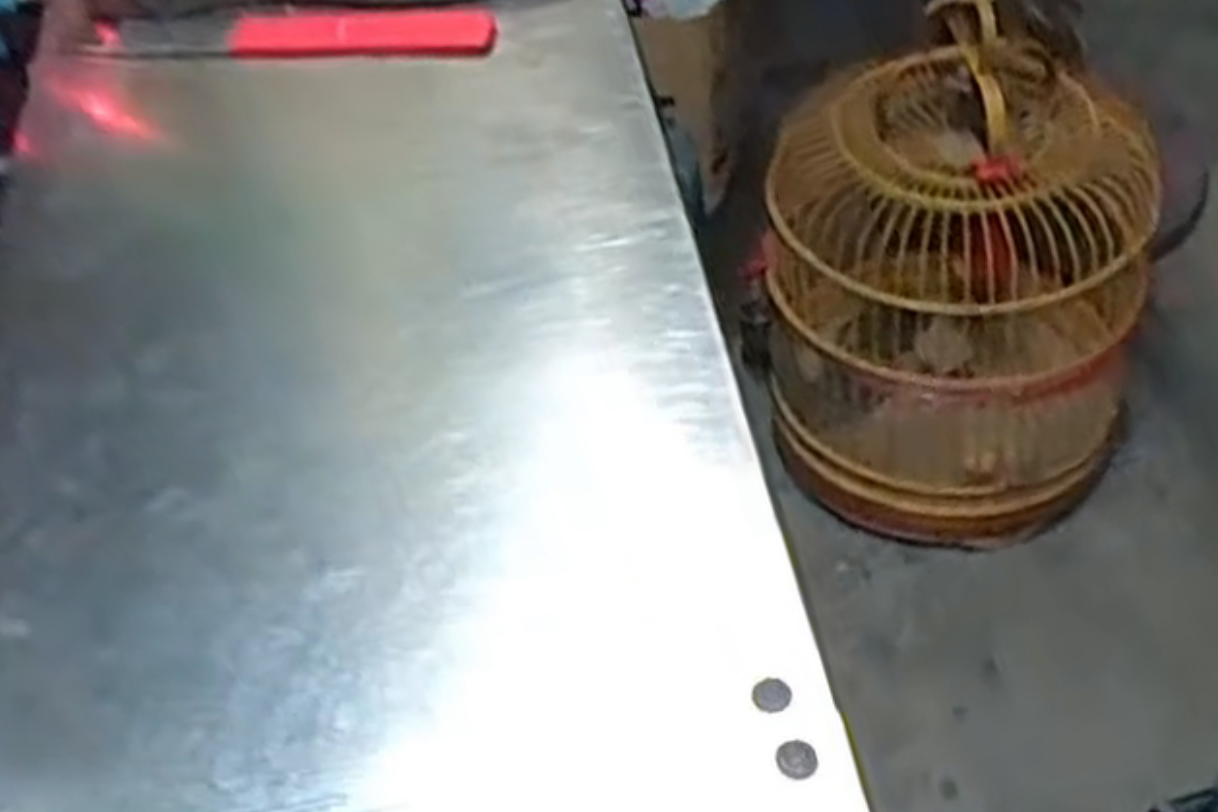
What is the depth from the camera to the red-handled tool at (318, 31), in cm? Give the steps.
Edges: (91, 39), (498, 31)
Physical span parallel to the image plane ≈ 16.1 cm
Span in pixels = √((498 − 91)² + (39 − 31)²) = 407 px
Focal length ≈ 1430 px
Depth = focal length × physical span ÷ span in pixels = 1430 × 16.1 ÷ 407 = 56.6 cm
